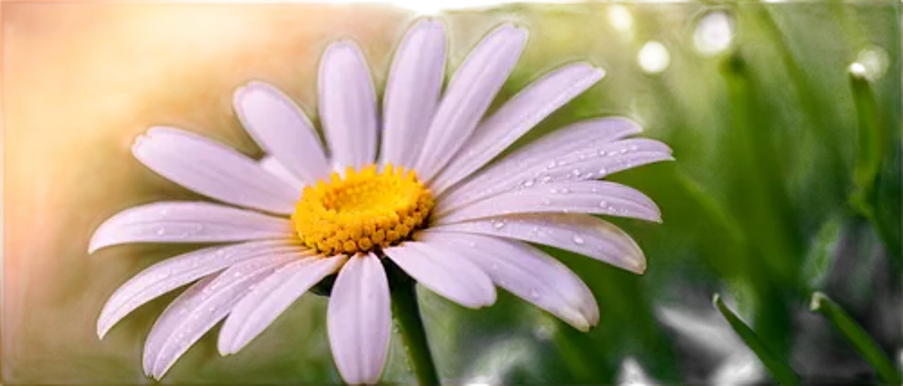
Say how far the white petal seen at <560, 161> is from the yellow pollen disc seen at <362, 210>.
The distance is about 1.9 cm.
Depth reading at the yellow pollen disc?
About 14.0 cm.
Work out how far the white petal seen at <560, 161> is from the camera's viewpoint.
Roughly 14.1 cm from the viewpoint.
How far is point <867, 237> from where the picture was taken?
About 14.9 cm from the camera.
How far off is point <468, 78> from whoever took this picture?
About 14.8 cm from the camera.
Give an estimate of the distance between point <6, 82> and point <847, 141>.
My estimate is 8.6 cm.
